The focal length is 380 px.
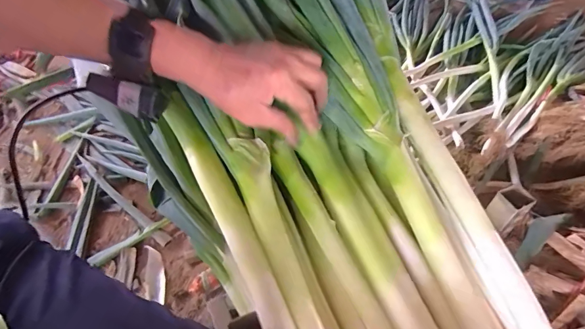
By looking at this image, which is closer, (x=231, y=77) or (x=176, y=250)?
(x=231, y=77)

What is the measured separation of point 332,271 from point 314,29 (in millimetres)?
277

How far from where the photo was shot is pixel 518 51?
1.17 m

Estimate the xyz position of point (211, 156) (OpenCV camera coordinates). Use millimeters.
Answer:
(-82, -8, 385)

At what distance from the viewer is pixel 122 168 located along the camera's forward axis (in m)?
0.91

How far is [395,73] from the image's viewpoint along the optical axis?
456 mm

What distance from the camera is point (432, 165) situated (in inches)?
16.40

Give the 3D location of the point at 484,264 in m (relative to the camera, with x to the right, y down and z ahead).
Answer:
(0.194, 0.101, 0.380)

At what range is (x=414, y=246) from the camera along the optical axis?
1.304 ft

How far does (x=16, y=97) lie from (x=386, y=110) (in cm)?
110.7

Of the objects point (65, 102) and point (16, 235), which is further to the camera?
point (65, 102)

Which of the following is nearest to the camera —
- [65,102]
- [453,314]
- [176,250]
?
[453,314]

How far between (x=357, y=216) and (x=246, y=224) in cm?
11.6

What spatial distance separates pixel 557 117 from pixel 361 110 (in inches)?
27.75

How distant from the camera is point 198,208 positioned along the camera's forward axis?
0.39m

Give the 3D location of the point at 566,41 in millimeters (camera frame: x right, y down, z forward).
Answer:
(837, -374, 1148)

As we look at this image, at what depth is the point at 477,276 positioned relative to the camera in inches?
15.05

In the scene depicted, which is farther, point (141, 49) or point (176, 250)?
point (176, 250)

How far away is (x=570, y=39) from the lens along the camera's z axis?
1.16m

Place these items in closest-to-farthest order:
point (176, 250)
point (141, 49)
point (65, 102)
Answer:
point (141, 49) → point (176, 250) → point (65, 102)

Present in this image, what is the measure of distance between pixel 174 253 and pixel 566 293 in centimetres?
72.2

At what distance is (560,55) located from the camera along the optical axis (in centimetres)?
109.6

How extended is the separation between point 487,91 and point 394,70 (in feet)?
2.46
